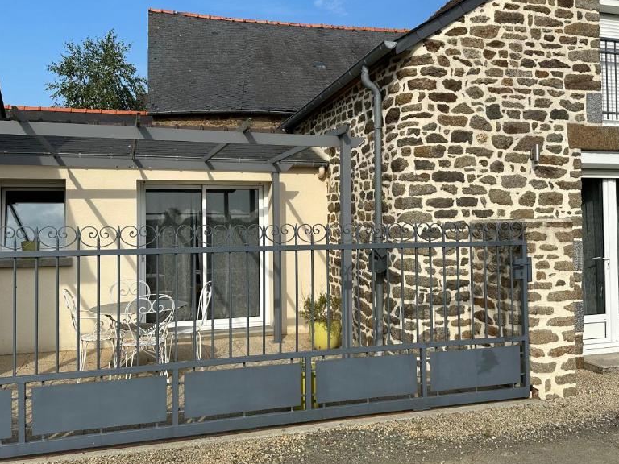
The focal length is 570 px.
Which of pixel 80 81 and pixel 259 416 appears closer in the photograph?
pixel 259 416

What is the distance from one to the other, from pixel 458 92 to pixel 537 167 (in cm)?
124

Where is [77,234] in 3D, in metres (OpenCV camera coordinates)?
(-1.58, 0.02, 3.93)

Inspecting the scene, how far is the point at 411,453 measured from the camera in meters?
4.04

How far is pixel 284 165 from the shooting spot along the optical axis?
787 centimetres

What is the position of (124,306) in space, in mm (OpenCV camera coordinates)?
(-2250, 904, 7042)

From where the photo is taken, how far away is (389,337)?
485 cm

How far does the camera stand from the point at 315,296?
323 inches

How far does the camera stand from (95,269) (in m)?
7.60

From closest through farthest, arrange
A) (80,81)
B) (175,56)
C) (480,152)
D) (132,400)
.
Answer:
(132,400) → (480,152) → (175,56) → (80,81)

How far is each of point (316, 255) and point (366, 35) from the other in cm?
831

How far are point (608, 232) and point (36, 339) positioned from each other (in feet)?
20.2

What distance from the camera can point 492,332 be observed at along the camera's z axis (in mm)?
5551

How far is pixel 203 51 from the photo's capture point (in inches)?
501

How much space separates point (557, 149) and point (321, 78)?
23.3 feet

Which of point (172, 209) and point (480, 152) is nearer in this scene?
point (480, 152)

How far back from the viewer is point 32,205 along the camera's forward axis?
7699mm

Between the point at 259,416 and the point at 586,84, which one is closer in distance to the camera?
the point at 259,416

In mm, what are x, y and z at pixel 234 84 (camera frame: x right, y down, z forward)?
(-1561, -3070, 11827)

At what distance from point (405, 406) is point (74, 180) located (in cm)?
520

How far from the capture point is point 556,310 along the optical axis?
4.99 m

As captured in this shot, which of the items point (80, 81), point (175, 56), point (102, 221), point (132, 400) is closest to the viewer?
point (132, 400)

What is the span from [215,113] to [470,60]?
6.13 metres
